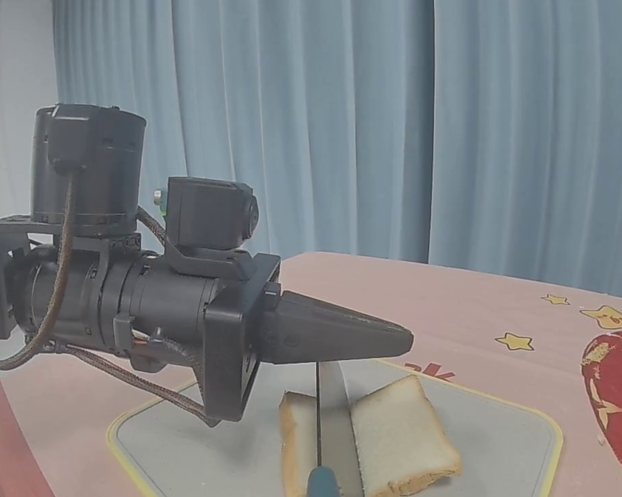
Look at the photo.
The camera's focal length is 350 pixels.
1. Where along the depth axis is the spot at column 77, row 62, counting from the camera? Tell me briefly.
2357 millimetres.
2. Compute the depth of the bread at column 397, row 444 in camera coordinates. Tell me briefly.
159 millimetres.
3. Find the distance between the spot at column 51, row 186 and the camera. Tell me briefly.
147 millimetres from the camera.
